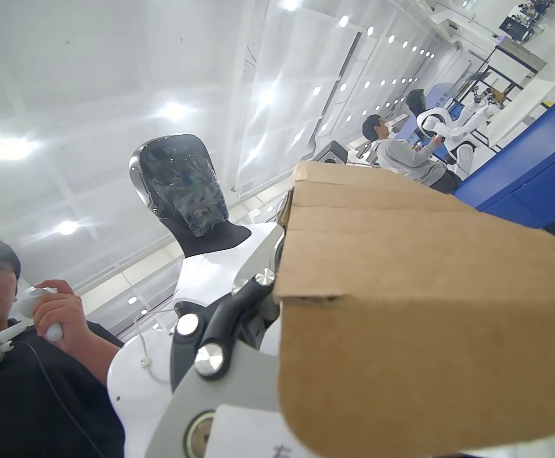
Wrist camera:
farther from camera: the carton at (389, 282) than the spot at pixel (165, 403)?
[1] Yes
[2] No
2
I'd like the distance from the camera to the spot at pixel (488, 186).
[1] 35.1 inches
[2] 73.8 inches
1
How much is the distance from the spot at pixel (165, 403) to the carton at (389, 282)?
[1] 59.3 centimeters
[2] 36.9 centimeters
2
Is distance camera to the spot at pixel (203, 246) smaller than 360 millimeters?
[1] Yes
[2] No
2
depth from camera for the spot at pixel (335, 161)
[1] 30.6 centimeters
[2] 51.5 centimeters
1
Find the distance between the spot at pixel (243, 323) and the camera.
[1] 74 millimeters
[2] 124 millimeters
1
